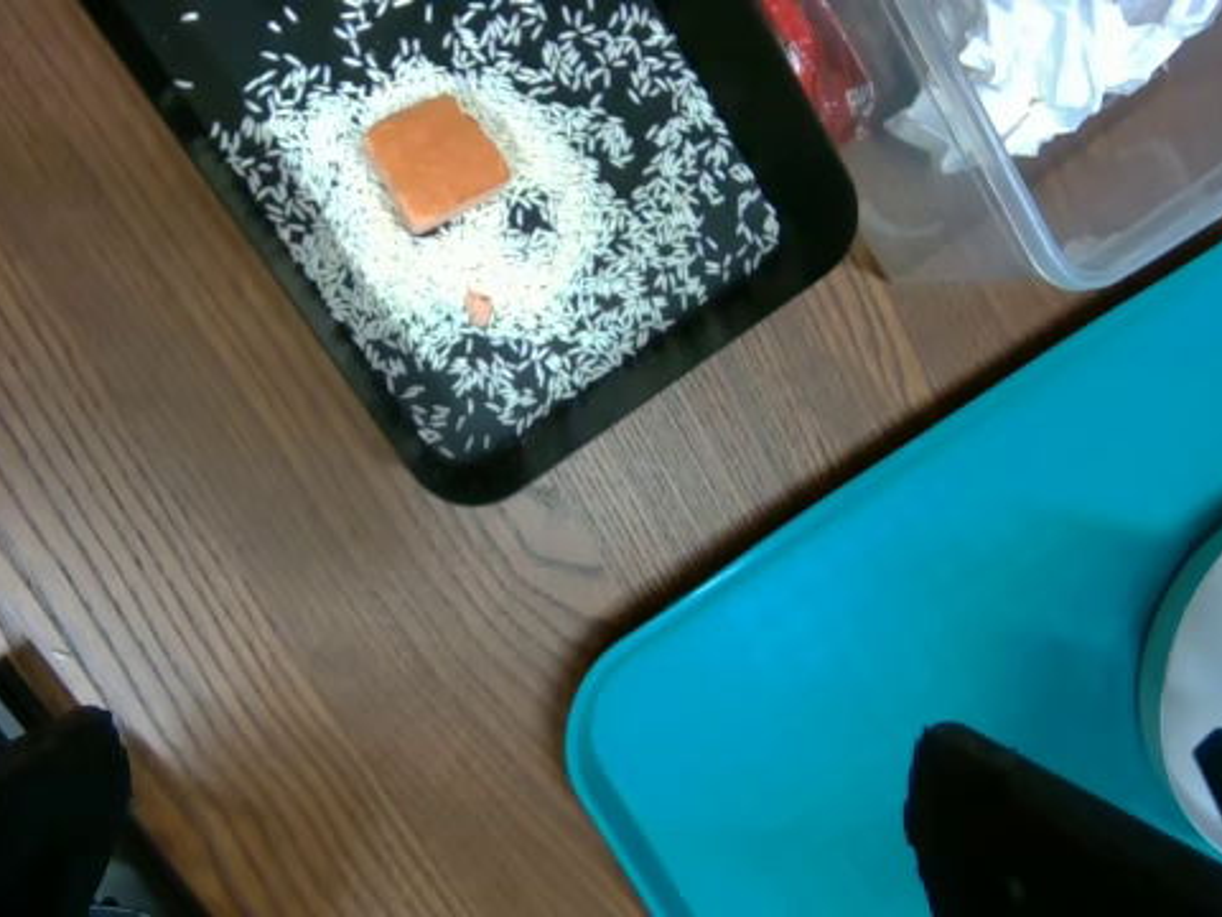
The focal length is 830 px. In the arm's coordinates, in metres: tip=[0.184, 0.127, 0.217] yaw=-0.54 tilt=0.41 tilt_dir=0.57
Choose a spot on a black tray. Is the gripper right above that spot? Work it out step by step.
Black tray: at (192, 67)
Going straight down, the gripper lands at: (405, 493)
Error right in the picture ≈ -0.074 m
Error up in the picture ≈ 0.151 m
Picture right, in the arm's axes = (cos(yaw), sin(yaw)) = (cos(-0.54), sin(-0.54)) = (0.858, -0.514)
Picture up, in the arm's axes = (-sin(yaw), cos(yaw)) = (0.514, 0.858)
Move = error right · picture right + error up · picture up = -0.074 · (0.858, -0.514) + 0.151 · (0.514, 0.858) = (0.014, 0.168) m
Goal = tip + move = (0.184, 0.127) + (0.014, 0.168) = (0.198, 0.295) m
Distance to move = √(0.014² + 0.168²) = 0.169 m
Lined up (within 0.02 m)? 0.169 ≥ 0.02, so no
